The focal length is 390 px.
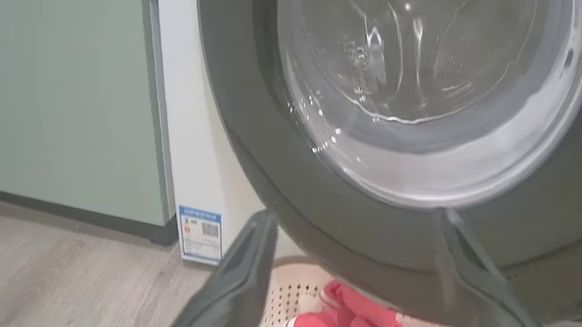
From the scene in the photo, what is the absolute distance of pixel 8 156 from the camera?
71.8 cm

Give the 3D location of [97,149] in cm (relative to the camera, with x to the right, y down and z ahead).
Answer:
(-29.2, -2.0, 66.2)

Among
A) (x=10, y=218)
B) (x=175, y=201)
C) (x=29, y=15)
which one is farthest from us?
(x=10, y=218)

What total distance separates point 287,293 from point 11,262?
50.6 cm

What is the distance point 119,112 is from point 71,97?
7.0 cm

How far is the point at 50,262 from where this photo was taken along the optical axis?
0.755 m

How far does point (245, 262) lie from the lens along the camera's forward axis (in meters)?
0.089

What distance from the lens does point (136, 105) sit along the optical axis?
0.602 meters

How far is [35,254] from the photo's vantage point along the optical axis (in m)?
0.772

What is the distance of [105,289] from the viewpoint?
2.330 ft

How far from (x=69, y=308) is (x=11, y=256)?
0.589 feet

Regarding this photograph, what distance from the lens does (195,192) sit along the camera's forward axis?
0.642 metres

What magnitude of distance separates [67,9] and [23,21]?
0.073m

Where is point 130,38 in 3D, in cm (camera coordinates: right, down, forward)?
(-20.0, -15.8, 55.5)

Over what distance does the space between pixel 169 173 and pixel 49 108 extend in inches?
7.41

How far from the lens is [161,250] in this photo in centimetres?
79.2

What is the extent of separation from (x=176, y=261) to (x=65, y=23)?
1.382 feet

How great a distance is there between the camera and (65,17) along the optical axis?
1.850 ft

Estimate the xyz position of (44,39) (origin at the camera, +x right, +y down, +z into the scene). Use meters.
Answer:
(-0.320, -0.162, 0.587)

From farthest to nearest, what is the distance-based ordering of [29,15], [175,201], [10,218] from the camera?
[10,218] > [175,201] > [29,15]

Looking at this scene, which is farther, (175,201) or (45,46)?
(175,201)
